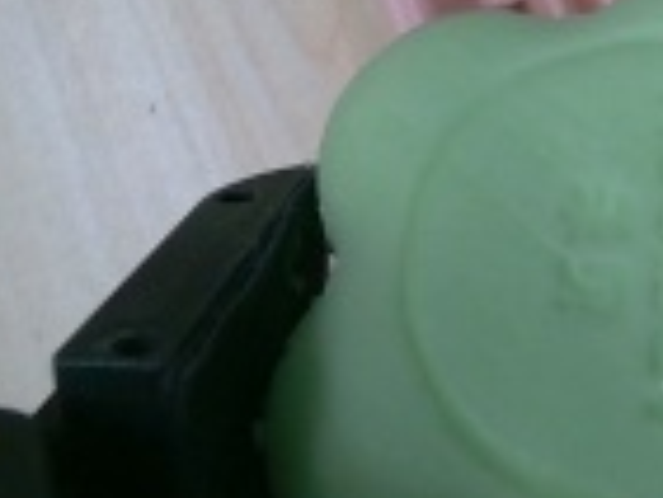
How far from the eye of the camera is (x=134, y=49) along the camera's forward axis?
7.70 inches

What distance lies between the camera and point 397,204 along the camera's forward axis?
7.6cm

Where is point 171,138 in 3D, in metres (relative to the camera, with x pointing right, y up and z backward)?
(-0.028, 0.020, -0.194)

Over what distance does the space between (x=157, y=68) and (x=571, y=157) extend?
136mm

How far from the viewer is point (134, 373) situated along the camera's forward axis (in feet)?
0.224

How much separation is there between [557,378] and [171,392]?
2.4 cm

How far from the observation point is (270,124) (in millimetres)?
190

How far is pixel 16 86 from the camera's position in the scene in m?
0.201

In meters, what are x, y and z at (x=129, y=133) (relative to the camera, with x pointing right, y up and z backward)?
(-0.035, 0.021, -0.196)

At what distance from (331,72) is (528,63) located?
0.376ft

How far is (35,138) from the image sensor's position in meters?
0.201

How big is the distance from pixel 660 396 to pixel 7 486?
0.131 ft

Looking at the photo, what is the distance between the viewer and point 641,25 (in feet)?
0.238

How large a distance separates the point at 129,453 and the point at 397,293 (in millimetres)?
20

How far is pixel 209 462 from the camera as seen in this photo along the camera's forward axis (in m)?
0.073

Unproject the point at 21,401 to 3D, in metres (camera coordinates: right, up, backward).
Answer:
(-0.054, -0.027, -0.203)

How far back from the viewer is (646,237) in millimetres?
67

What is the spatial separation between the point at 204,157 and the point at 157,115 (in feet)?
0.038
